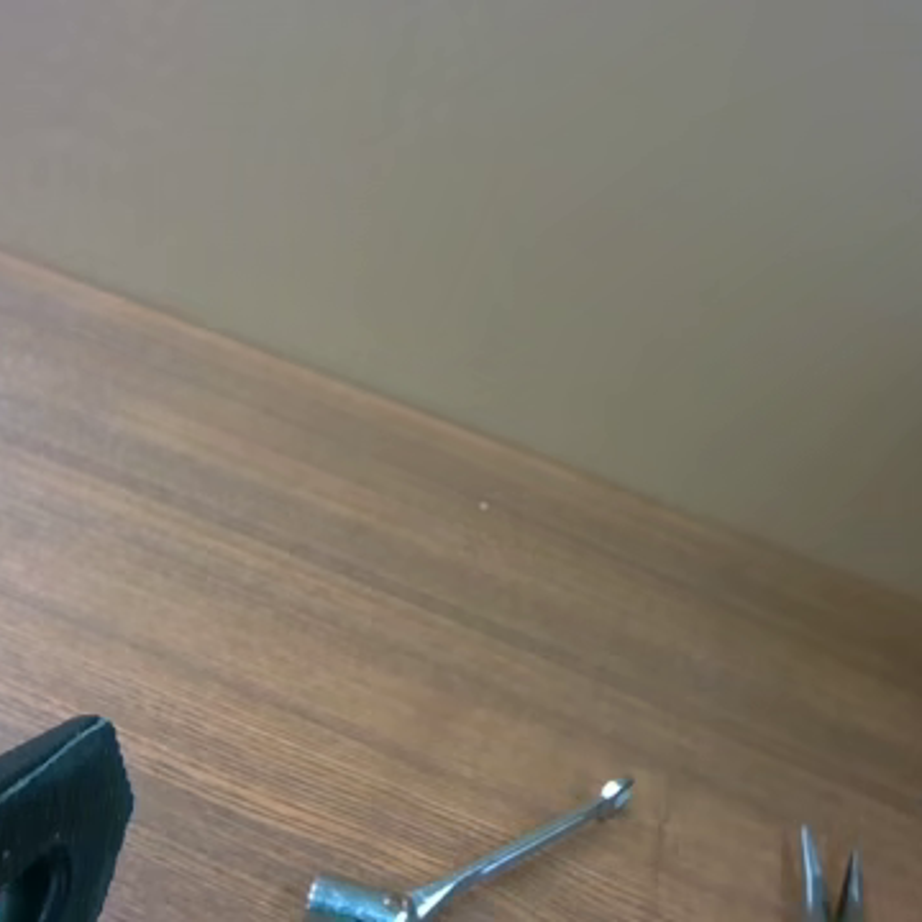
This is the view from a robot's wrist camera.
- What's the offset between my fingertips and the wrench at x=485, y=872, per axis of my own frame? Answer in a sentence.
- Relative to the gripper's fingertips, the wrench at x=485, y=872 is positioned 1.6 cm to the left, 18.7 cm down and 13.7 cm forward.
